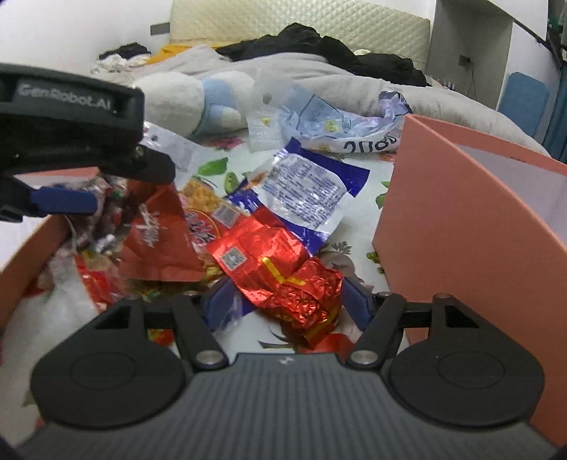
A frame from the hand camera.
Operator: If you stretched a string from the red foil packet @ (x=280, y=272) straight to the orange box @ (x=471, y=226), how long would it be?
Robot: 115 mm
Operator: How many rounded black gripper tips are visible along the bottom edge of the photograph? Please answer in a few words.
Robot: Two gripper tips
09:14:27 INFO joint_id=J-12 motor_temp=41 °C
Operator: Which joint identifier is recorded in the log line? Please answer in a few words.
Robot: Joint J-12
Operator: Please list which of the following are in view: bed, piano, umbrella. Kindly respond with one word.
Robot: Bed
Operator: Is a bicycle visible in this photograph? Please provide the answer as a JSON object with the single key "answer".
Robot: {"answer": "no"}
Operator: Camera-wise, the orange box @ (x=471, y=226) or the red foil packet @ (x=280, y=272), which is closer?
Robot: the orange box
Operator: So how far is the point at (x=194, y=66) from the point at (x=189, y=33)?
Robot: 1161 mm
